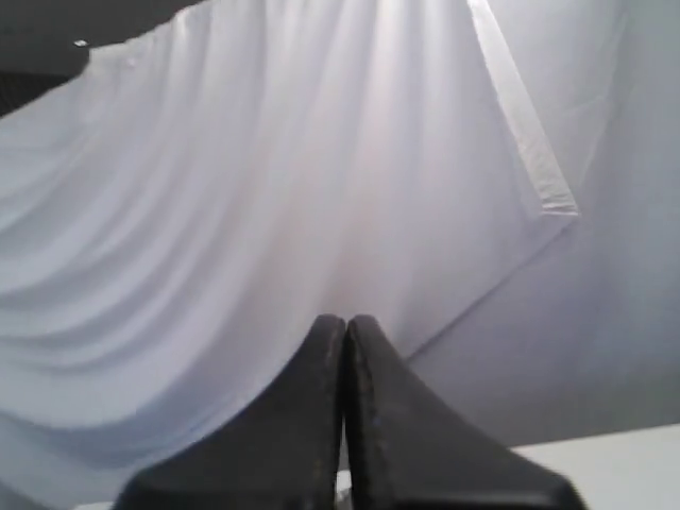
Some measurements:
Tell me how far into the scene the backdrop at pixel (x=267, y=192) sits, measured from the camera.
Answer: 127.7 centimeters
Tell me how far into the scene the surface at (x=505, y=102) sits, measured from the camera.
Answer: 108.9 centimeters
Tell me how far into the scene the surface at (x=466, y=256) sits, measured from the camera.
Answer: 114.9 centimeters
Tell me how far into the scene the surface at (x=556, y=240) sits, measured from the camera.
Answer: 108.9 centimeters
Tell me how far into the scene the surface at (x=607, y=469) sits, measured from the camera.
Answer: 60.1 centimeters
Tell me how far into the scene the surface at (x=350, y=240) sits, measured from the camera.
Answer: 122.5 centimeters
